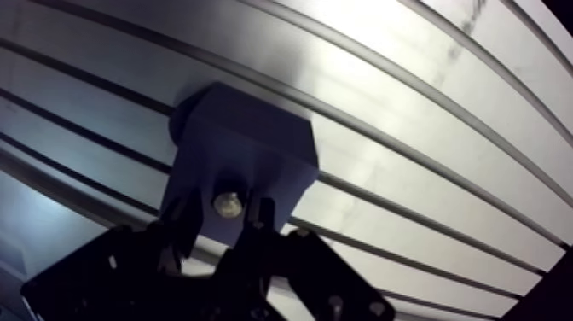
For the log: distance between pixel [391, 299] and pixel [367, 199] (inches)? Approximately 5.8 inches.
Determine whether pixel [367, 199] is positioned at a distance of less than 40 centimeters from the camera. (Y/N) Y.
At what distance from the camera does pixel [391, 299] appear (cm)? Approximately 33.8 centimeters.
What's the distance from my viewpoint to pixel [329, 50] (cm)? Approximately 21.1 centimeters.
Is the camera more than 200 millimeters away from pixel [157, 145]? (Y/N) Y.
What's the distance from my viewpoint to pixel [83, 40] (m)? Approximately 0.205 meters.
